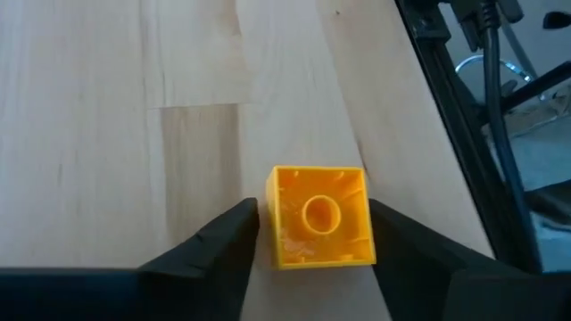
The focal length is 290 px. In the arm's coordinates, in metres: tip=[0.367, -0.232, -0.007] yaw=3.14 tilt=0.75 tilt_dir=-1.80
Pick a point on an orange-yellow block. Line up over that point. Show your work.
Orange-yellow block: pixel (316, 194)
Where the gripper would land: (314, 213)
Error right in the image ≈ -0.003 m
Error up in the image ≈ 0.004 m
Image right, in the arm's axes = (cos(yaw), sin(yaw)) = (cos(3.14), sin(3.14)) = (-1.000, 0.002)
Image up, in the arm's axes = (-sin(yaw), cos(yaw)) = (-0.002, -1.000)
Move = error right × image right + error up × image up = -0.003 × (-1.000, 0.002) + 0.004 × (-0.002, -1.000) = (0.003, -0.004) m
Goal = tip + move = (0.367, -0.232) + (0.003, -0.004) = (0.370, -0.236) m
Distance to move = √(0.003² + (-0.004)²) = 0.005 m
Lined up before moving (within 0.02 m)? 0.005 < 0.02, so yes
